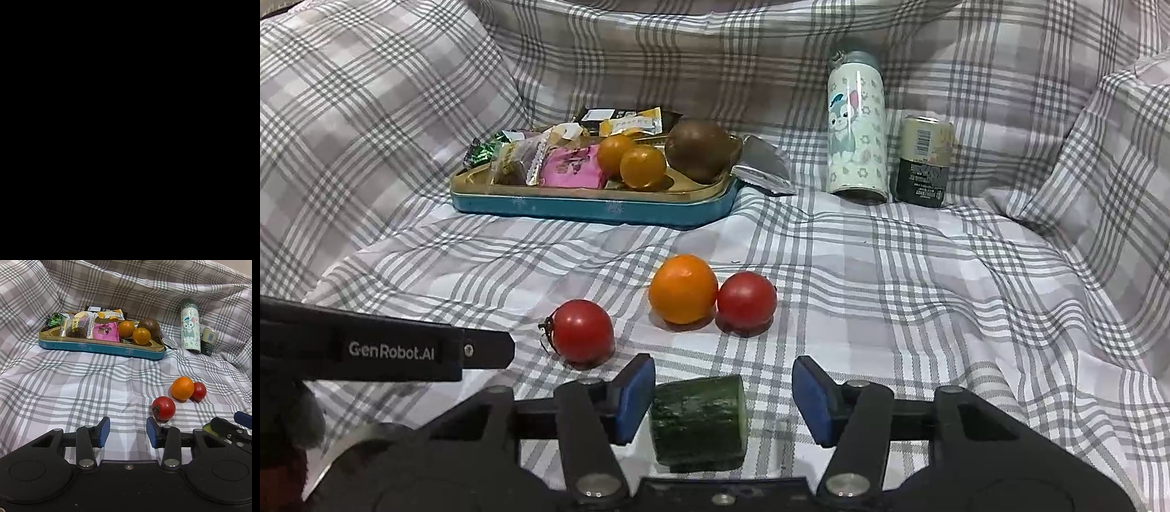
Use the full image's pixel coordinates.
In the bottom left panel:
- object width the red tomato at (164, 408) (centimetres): 3.2
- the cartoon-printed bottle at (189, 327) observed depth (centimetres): 40.2
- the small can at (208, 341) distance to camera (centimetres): 42.1
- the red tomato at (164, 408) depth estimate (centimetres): 18.6
